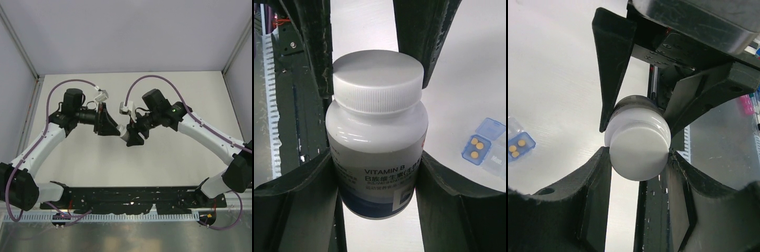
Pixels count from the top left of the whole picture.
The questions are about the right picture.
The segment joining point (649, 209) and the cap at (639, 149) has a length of 31.4 centimeters.
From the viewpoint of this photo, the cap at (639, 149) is 13.2 centimeters away.
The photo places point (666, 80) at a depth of 55.9 centimeters.
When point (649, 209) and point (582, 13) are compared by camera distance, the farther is point (582, 13).
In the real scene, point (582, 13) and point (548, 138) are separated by 33.8 centimeters, point to point.
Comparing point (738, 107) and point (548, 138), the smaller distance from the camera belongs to point (548, 138).
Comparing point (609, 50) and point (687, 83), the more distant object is point (687, 83).
